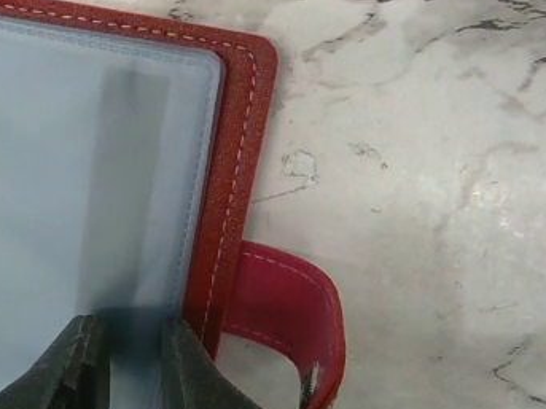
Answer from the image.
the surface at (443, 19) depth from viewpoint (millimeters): 134
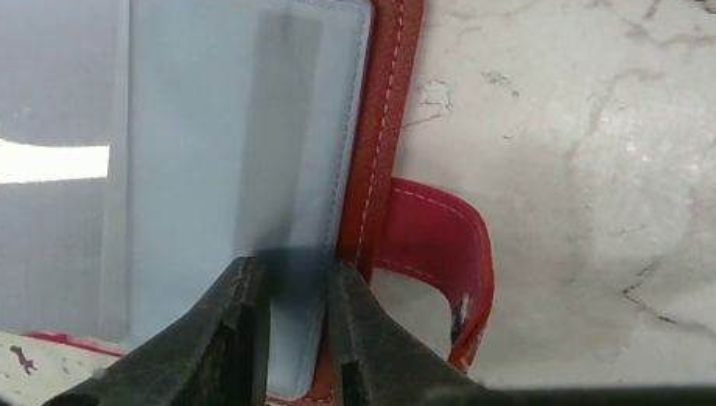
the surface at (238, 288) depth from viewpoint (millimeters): 121
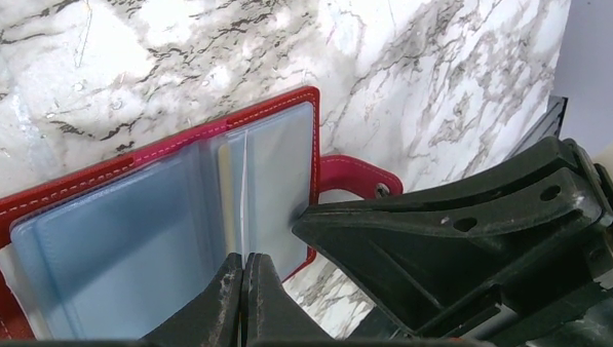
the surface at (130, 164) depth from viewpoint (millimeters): 151
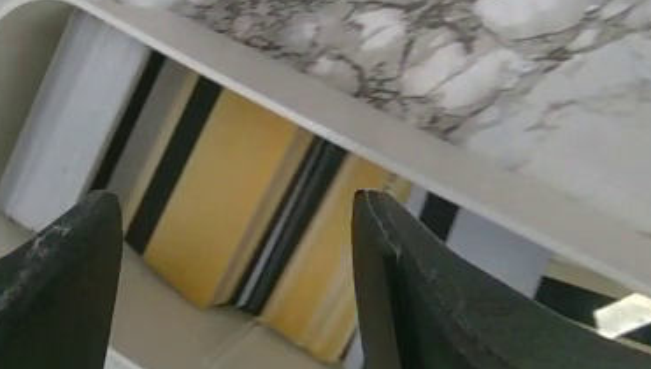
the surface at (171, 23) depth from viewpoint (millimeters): 268
